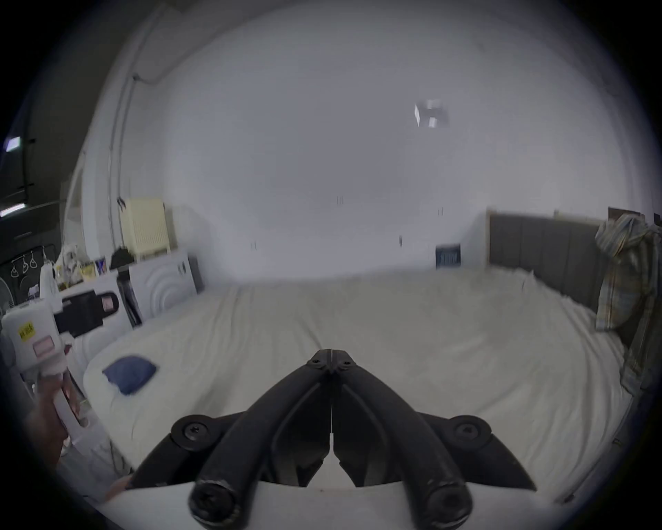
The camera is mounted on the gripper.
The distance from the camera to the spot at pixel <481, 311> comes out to 0.522 metres.
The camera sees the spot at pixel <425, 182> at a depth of 1.025 metres.
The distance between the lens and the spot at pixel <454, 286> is 0.762 metres.
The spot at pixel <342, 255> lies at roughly 1.218 metres from the camera.
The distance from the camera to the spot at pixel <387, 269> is 1.190 metres.
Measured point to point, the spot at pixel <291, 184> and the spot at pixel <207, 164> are 0.777 metres apart.
